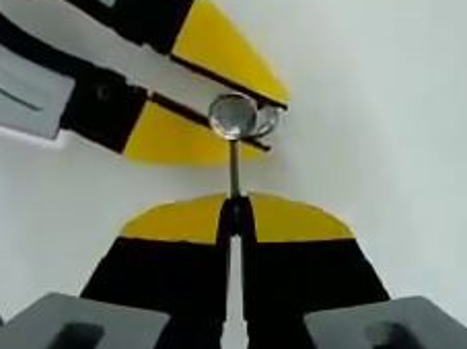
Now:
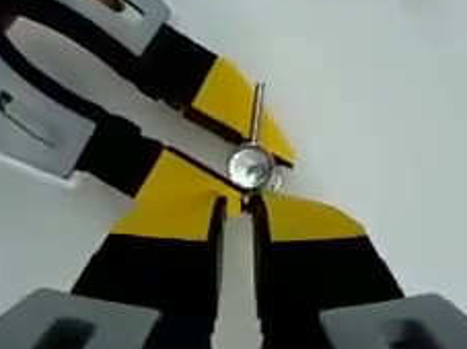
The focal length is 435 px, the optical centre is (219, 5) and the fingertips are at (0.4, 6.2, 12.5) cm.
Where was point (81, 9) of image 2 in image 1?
out of view
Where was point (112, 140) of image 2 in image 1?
[91, 98]
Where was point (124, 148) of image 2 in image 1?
[105, 106]
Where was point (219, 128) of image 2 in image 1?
[204, 71]
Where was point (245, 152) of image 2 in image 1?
[228, 103]
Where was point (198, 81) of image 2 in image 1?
[176, 26]
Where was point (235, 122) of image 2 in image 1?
[219, 66]
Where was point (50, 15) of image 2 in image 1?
out of view
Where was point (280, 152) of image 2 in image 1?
[271, 94]
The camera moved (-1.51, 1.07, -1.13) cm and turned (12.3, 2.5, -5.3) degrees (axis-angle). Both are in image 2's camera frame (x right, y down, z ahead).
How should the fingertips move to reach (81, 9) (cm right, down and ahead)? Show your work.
In image 1: out of view, so can't triangulate
Depth ≈ 14.0 cm
Right of the camera ≈ -4.6 cm
Down from the camera ≈ 0.1 cm
Offset = (right, down, depth) − fingertips = (-4.6, 0.1, 14.0) − (0.4, 6.2, 12.5) = (-5.0, -6.1, 1.5) cm
Between the fingers? no
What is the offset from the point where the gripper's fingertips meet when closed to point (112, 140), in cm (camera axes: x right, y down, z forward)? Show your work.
In image 1: (91, 98)
Lens distortion: large, but it mostly cancels out here
With the camera's turn undone = (91, 98) rotated by (-12.3, -2.5, 5.3) degrees = (47, 189)
Shift in x = 47 − 112 = -65 px
Pixels from centre = 47 − 219 = -172 px
Depth = (focal length × move right − pixels from centre × move ahead) / shift = (435 × (-1.51) − (-172) × (-1.13)) / (-65) = (-656.85 − 194.36) / (-65) = -851.21 / (-65) = 13.1 cm
Right of the camera ≈ -3.4 cm
Down from the camera ≈ 4.3 cm
Offset = (right, down, depth) − fingertips = (-3.4, 4.3, 13.1) − (0.4, 6.2, 12.5) = (-3.8, -1.9, 0.6) cm
Between the fingers? no
